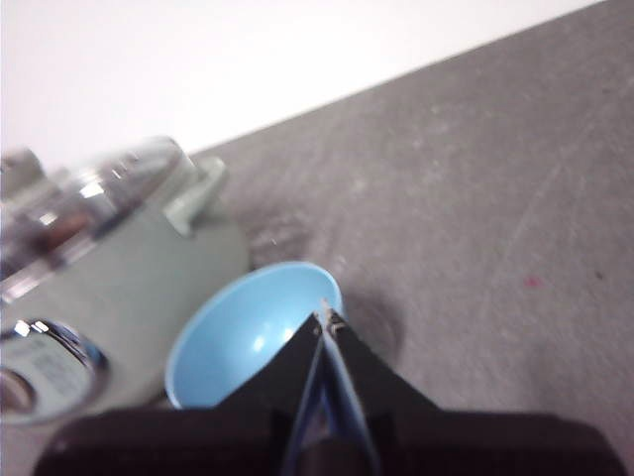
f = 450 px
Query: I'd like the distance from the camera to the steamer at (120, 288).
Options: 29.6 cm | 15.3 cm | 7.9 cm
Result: 29.6 cm
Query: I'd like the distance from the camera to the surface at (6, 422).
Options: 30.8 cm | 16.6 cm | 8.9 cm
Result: 30.8 cm
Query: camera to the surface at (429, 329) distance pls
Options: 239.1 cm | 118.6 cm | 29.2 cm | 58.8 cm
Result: 29.2 cm
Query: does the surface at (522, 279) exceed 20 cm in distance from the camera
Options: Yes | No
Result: Yes
